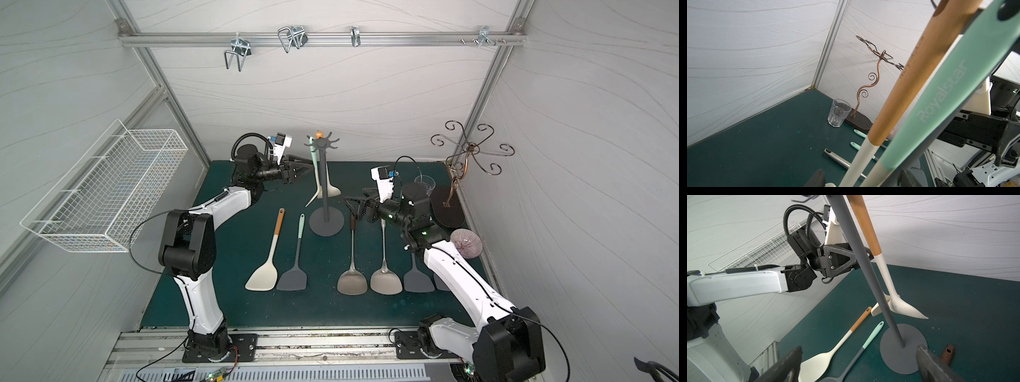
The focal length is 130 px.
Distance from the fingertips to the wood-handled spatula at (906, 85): 6.7 cm.
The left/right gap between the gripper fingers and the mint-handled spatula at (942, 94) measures 4.0 cm right.
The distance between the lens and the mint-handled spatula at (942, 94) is 6.6 cm.
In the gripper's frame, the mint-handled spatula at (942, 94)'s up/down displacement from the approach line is 6.1 cm up.
